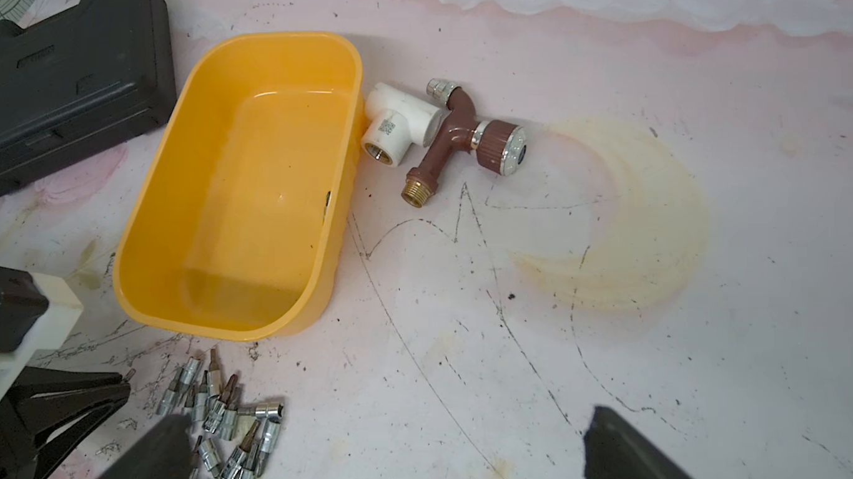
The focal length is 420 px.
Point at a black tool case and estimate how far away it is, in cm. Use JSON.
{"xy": [57, 88], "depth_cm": 40.8}
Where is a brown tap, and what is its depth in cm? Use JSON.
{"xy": [494, 138], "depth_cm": 32.3}
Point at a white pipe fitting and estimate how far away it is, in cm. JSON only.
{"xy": [407, 120], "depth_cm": 35.1}
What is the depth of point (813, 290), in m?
0.273
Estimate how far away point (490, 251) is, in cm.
32.5
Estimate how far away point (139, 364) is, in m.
0.345
